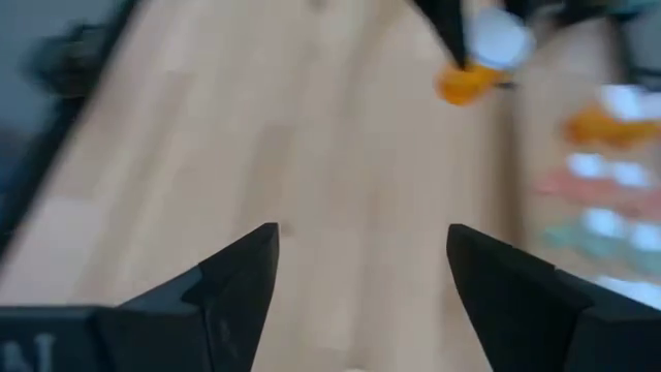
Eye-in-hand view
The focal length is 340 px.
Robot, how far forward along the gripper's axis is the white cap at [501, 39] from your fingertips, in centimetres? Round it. It's 15 cm.
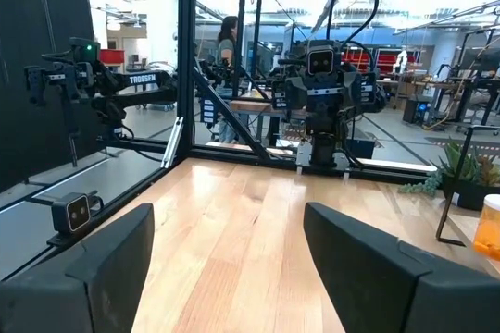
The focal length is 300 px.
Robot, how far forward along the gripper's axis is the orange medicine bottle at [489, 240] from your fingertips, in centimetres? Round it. It's 21 cm.
